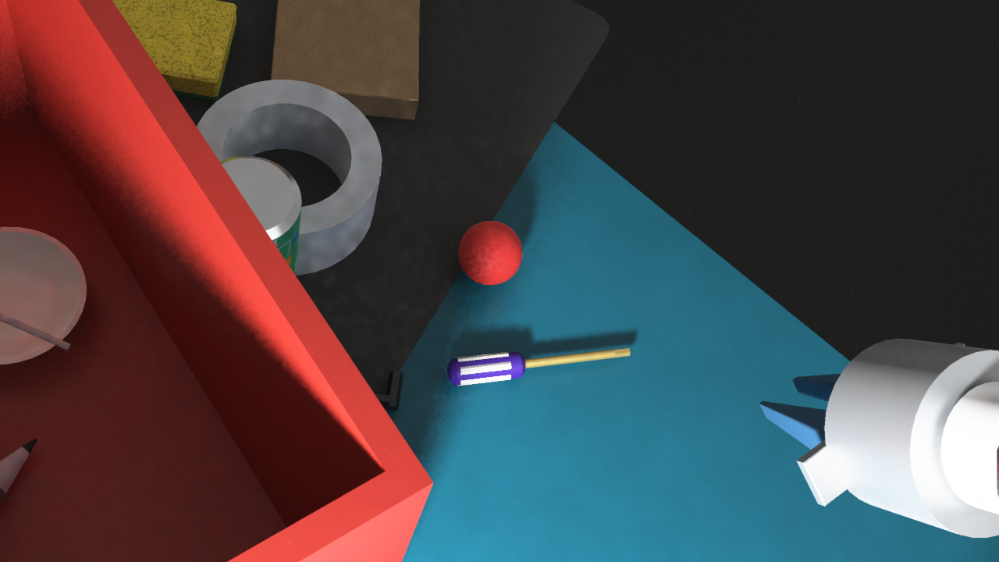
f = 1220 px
Am I right that the ball at pixel (x=490, y=253) is wider than 0.02m? Answer yes or no.

Yes.

distance camera the ball at pixel (x=490, y=253)
Use m. Digits only.

0.733

